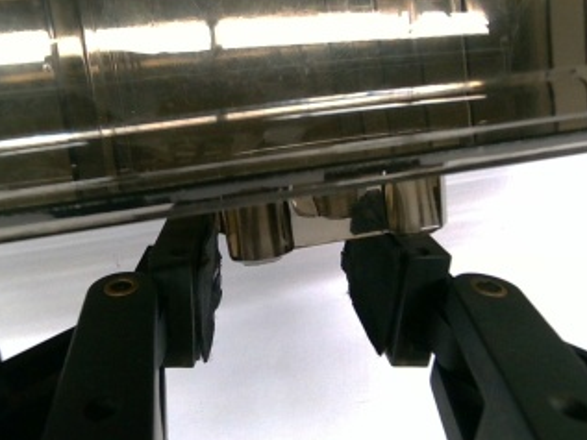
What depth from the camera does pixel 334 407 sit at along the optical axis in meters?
0.169

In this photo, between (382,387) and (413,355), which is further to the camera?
(382,387)

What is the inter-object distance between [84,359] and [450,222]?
153mm

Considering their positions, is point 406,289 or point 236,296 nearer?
point 406,289

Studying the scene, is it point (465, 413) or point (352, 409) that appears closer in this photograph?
point (465, 413)

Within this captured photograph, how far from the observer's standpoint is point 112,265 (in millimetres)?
138

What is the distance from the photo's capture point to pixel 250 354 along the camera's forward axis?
0.156 meters

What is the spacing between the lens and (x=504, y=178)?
179 mm

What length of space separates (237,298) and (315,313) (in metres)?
0.032

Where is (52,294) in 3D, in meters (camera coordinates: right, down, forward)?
(-0.085, 0.027, 0.134)

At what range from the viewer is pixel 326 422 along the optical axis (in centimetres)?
16.9

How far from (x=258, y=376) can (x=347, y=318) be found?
42 mm

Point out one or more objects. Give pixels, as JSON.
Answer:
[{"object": "shiny clasp", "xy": [326, 215]}]

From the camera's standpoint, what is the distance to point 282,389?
0.530 ft

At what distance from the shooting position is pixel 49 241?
0.132 meters

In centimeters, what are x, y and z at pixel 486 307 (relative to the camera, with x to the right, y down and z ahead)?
(3.3, 1.5, 7.3)

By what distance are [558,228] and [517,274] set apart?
2.8cm

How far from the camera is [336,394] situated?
0.168m
